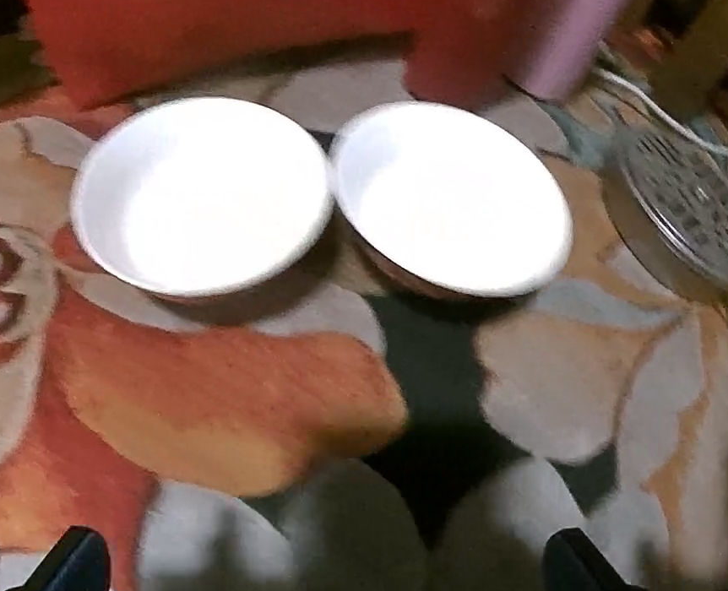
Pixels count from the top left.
floral rug pixel	[182, 397]
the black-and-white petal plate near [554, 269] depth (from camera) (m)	Not found.
